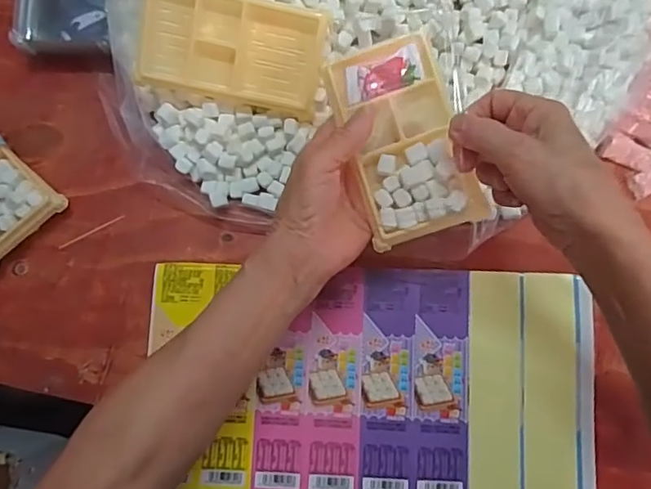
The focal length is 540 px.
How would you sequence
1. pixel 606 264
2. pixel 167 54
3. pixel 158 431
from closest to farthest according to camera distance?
pixel 606 264 → pixel 158 431 → pixel 167 54

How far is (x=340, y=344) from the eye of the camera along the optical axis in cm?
41.6

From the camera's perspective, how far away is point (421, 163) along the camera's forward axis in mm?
359

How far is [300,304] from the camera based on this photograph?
1.135 ft

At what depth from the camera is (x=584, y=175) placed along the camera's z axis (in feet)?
0.925

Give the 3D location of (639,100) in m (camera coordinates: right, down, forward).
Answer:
(0.245, -0.112, 0.419)

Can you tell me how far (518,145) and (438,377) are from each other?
19.5cm

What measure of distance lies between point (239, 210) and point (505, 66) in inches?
9.59

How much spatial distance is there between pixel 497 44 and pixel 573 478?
0.336 meters

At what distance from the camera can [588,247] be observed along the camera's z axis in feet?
0.947

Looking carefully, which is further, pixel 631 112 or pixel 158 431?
pixel 631 112

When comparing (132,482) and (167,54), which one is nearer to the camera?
(132,482)

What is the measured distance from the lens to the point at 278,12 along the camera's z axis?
39.6 centimetres

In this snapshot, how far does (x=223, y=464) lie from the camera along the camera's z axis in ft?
1.328

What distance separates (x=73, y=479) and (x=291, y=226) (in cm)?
19.2

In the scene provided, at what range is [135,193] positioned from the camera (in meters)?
0.438

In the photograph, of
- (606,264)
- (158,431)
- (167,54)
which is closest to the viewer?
(606,264)

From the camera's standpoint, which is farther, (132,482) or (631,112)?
(631,112)

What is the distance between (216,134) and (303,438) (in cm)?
24.5

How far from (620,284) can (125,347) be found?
0.348 metres

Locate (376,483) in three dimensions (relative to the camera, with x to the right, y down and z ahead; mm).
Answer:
(38, 178, 400)

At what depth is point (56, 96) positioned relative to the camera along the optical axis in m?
0.454

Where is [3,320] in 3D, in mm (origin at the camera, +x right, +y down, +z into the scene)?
(-255, 61, 425)
